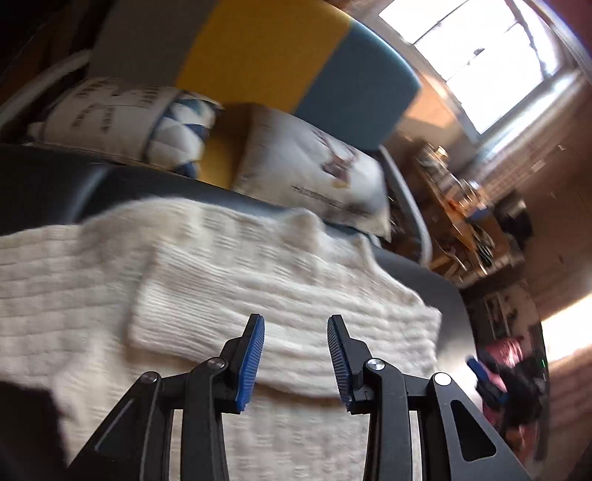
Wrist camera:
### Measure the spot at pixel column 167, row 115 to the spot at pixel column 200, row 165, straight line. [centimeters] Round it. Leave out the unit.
16

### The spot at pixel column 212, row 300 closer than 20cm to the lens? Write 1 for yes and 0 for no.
1

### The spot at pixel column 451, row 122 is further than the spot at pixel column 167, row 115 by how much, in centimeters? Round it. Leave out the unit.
52

